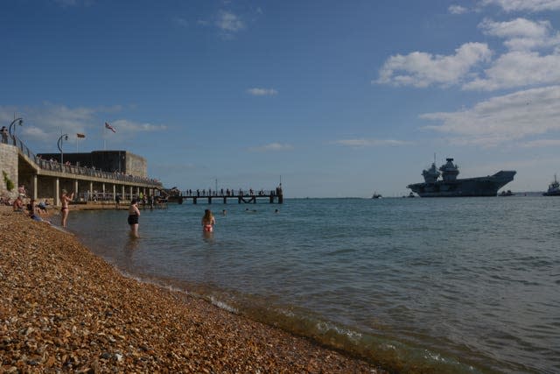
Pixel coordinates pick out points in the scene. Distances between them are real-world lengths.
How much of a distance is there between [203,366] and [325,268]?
7.19 meters

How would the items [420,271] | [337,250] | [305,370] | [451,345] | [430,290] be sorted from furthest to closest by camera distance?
[337,250], [420,271], [430,290], [451,345], [305,370]

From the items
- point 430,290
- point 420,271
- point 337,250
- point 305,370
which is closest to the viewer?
point 305,370

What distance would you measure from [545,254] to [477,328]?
960 cm

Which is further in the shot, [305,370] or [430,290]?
[430,290]

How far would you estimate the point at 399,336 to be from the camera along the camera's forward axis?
5344 mm

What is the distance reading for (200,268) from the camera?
10180 mm

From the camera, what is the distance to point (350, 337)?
206 inches

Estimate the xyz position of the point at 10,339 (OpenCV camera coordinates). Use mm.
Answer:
(-2122, 1201, 2926)

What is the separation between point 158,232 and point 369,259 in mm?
12702

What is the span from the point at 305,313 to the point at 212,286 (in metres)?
2.63

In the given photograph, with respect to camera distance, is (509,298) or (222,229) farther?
(222,229)

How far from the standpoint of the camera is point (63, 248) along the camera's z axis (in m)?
10.2

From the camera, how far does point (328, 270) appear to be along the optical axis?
10.1 m

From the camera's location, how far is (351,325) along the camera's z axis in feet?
19.1

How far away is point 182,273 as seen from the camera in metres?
9.49

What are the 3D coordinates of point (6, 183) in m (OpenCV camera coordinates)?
(-18.63, -0.24, 25.28)

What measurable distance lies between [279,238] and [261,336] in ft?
43.1

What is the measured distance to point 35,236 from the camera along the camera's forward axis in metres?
10.9

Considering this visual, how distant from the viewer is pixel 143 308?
16.6 feet

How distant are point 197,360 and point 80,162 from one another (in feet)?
220

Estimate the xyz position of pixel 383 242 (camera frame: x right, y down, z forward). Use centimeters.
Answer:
(468, 249, 1673)

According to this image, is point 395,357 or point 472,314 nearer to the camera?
point 395,357
